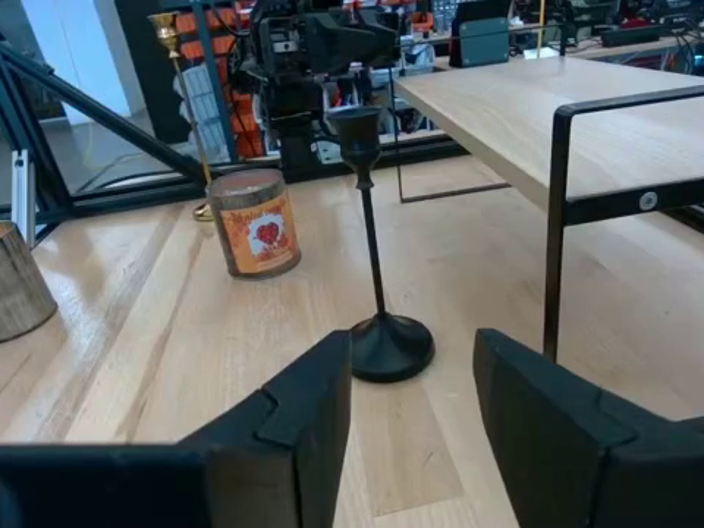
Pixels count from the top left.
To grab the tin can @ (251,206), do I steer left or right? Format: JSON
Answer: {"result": "left"}
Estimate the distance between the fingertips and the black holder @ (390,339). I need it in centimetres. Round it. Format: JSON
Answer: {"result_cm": 22}
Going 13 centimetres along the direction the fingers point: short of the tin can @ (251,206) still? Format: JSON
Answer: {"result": true}
